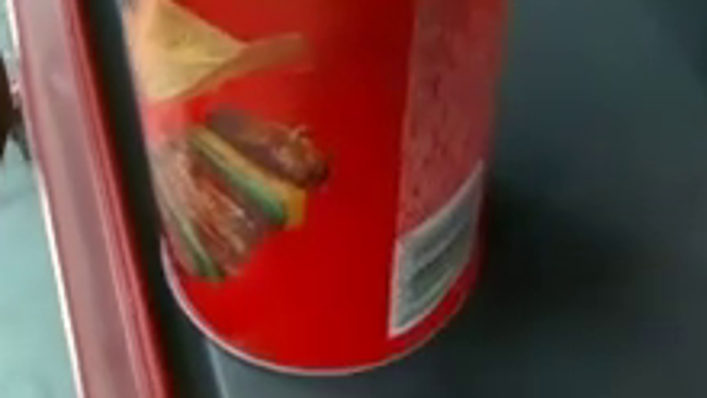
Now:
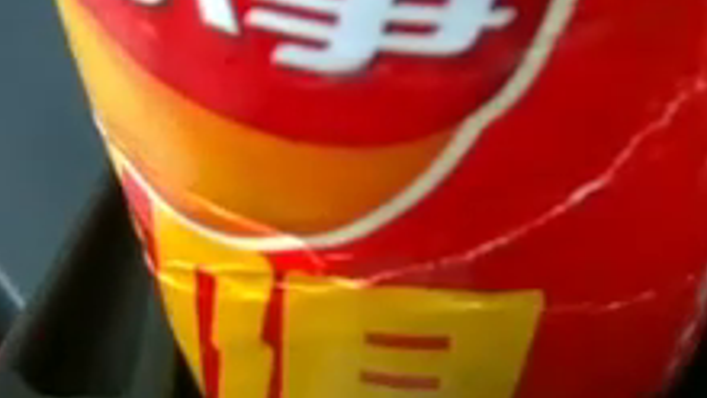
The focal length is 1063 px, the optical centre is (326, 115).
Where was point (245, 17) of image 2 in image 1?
out of view
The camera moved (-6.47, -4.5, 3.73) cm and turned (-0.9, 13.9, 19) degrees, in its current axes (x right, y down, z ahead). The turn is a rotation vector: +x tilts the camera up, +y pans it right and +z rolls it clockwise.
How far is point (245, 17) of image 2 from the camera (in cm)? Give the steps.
In image 1: out of view, so can't triangulate
Estimated depth ≈ 5.3 cm
